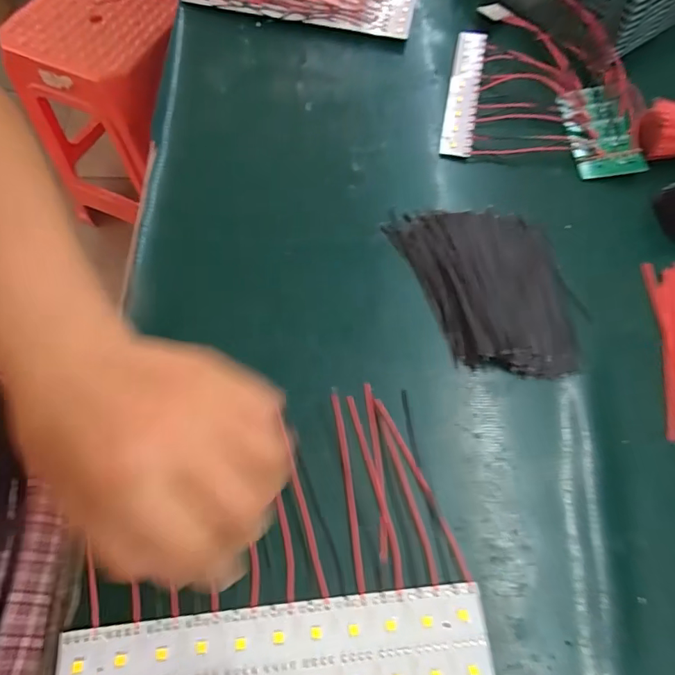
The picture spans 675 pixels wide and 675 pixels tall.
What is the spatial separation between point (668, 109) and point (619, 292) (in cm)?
15.7

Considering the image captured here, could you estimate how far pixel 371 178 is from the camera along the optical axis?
1.195 feet

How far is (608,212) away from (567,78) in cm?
14.2

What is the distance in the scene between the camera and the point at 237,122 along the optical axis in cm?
38.4

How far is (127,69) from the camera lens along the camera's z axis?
86.8 cm

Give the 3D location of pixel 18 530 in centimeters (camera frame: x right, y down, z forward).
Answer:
(-20.0, 12.1, 28.4)

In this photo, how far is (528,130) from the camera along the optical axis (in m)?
0.381

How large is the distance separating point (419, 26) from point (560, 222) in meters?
0.252

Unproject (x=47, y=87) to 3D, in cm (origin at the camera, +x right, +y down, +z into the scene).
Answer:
(-56.5, -48.8, 88.4)

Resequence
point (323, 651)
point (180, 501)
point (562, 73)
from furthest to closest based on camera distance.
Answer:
point (562, 73), point (323, 651), point (180, 501)

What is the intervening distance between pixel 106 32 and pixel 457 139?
89.9 cm

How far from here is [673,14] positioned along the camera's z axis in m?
0.427

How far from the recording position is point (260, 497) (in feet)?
0.613

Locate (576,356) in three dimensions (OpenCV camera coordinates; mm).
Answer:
(158, 13, 300)

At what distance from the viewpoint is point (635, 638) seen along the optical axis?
0.785 feet

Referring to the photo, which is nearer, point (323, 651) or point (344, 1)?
point (323, 651)

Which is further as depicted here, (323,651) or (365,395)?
(365,395)

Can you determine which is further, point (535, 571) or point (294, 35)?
point (294, 35)

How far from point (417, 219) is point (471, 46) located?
211mm

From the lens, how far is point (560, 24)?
0.421m

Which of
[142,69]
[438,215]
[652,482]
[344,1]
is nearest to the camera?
[652,482]

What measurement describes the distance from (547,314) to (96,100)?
936 millimetres

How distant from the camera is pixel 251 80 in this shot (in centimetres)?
40.1
